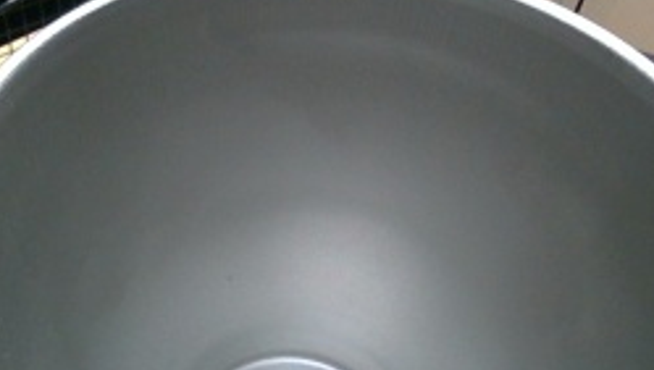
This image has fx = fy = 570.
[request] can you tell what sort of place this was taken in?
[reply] not really, a smooth grey surface fills nearly the whole view and only bits of background show in the top corners.
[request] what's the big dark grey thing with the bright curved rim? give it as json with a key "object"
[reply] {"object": "smooth, rounded dark grey surface, maybe the inside of a bowl or pan"}
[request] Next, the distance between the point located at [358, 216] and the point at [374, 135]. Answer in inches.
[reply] 1.1 in.
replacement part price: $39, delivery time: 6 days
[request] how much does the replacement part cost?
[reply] the replacement part costs $39.
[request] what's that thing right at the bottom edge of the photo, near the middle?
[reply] it's the top of a pale, shiny curved shape, but too little of it shows to say what it is.
